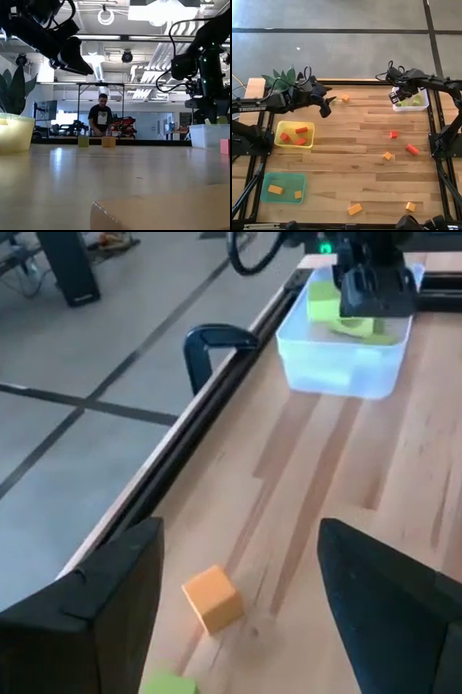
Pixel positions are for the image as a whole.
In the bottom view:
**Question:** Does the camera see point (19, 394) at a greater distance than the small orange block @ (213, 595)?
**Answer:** yes

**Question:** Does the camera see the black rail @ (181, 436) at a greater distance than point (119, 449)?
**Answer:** no

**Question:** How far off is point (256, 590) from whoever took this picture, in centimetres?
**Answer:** 31.0

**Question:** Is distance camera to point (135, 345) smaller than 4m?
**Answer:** yes

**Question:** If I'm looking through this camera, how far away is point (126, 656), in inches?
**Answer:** 2.8

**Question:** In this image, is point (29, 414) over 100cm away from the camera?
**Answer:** yes

